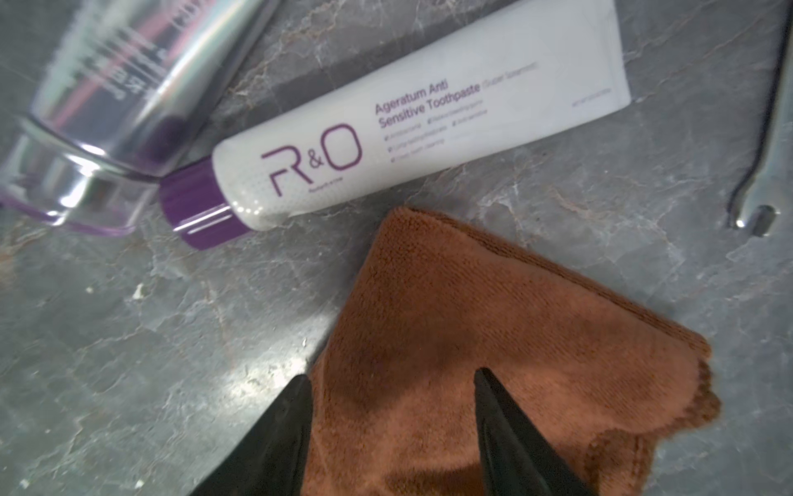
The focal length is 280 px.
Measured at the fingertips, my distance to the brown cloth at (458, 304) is 1.7 inches.
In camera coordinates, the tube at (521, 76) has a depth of 3.6 inches.
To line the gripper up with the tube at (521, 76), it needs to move 1.7 inches right.
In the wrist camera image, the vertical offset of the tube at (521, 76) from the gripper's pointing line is 3.6 inches up.
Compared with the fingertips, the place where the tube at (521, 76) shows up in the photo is higher.
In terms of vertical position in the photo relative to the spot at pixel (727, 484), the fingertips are further up.
